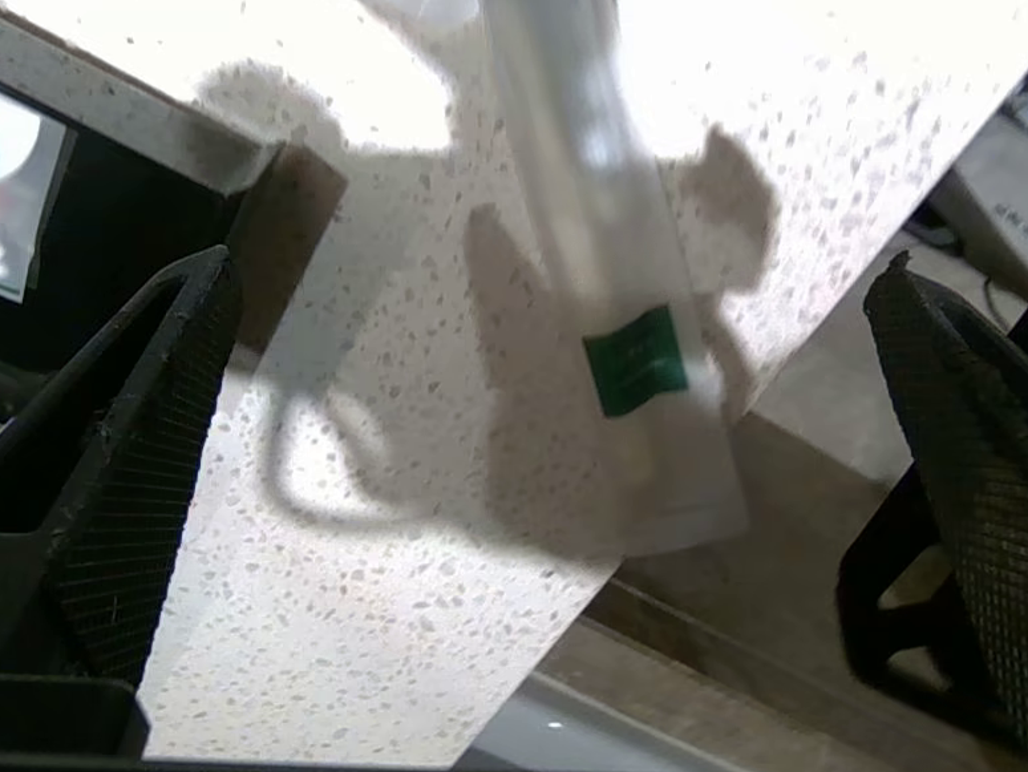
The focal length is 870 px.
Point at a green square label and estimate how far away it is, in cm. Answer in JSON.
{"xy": [634, 363], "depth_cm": 25.0}
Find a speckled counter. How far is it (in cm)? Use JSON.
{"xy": [377, 583], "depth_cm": 30.0}
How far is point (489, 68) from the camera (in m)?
0.23
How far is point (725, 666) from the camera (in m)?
0.70
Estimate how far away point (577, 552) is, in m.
0.29
